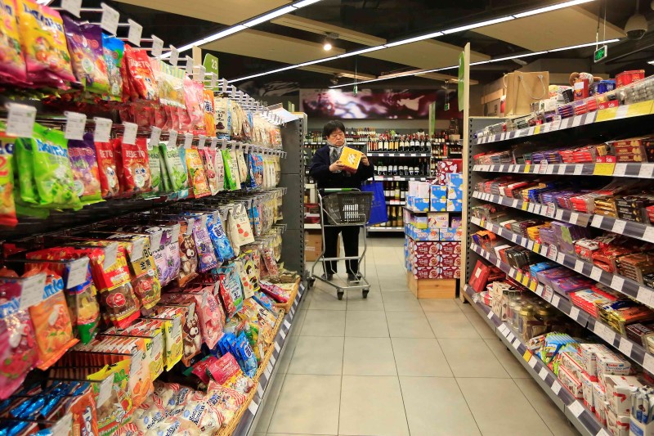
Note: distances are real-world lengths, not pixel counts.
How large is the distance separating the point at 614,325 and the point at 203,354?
2.00 m

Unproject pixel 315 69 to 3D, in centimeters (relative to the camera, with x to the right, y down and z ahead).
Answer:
(-29, -389, 1126)

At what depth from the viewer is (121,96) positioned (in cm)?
141

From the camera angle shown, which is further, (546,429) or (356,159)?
(356,159)

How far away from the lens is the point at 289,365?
10.1 ft

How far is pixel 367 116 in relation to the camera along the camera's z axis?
11039 mm

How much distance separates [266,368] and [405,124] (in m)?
9.69

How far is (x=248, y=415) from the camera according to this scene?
206cm

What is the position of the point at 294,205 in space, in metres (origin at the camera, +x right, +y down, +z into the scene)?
(-0.33, -0.12, 4.38)

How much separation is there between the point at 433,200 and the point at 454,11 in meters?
4.46

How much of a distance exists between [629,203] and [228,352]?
80.3 inches

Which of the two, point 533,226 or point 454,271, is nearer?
point 533,226

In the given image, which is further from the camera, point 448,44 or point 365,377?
point 448,44

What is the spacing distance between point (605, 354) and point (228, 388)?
1851 mm

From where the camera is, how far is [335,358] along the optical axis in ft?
10.5

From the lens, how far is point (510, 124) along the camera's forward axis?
10.9ft

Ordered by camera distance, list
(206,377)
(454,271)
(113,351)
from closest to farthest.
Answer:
(113,351), (206,377), (454,271)

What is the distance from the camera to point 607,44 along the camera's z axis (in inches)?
330

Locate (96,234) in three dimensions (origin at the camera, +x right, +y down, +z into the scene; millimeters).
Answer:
(-821, 58, 1530)

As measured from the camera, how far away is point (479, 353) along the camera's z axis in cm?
323

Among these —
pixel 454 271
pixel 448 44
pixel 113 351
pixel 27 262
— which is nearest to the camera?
pixel 27 262

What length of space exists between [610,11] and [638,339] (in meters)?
7.24

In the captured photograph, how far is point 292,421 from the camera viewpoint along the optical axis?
7.88ft
